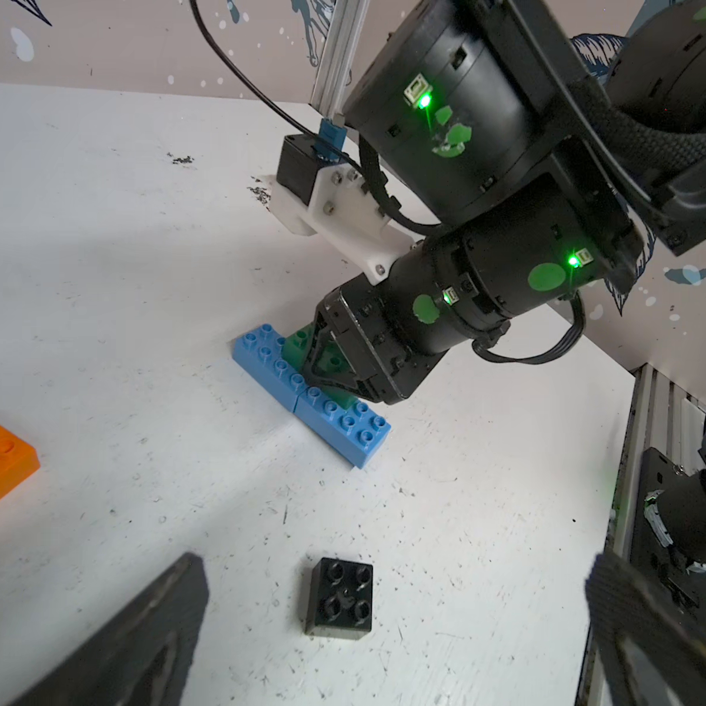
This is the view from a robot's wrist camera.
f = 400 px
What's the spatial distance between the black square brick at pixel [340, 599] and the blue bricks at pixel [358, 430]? 10.3 cm
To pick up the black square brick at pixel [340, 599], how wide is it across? 3.4 cm
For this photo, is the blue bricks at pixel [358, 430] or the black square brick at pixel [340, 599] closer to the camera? the black square brick
